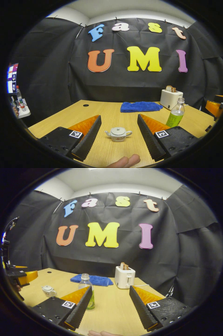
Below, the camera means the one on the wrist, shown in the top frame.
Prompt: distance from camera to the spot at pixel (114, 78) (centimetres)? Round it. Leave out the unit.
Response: 71

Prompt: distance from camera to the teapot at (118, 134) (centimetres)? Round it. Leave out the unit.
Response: 20

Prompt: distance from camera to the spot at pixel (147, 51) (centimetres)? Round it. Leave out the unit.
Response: 63

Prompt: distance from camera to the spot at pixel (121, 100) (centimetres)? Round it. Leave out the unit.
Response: 71

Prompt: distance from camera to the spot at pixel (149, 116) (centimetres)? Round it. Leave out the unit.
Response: 39

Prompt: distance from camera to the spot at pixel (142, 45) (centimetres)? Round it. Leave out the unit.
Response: 64

